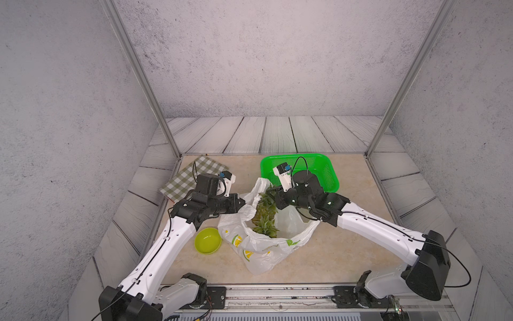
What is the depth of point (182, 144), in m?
1.218
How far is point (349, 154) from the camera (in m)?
1.255
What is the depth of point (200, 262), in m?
0.837
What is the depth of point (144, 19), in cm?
75.3
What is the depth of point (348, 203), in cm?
54.1
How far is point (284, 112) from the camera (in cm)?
106.8
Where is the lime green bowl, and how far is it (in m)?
(208, 241), 0.863 m
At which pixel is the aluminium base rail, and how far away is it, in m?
(345, 296), 0.744 m
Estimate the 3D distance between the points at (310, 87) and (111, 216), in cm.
98.3
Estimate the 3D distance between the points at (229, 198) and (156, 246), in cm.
26.5
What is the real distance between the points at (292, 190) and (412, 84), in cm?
77.5
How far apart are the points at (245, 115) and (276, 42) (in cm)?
37.9
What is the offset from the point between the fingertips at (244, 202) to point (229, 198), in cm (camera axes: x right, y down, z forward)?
-4.2, -2.8, -9.0
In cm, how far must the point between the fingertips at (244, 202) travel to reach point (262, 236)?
14.6
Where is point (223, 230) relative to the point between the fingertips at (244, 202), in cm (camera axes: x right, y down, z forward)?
-8.9, 11.7, 3.9
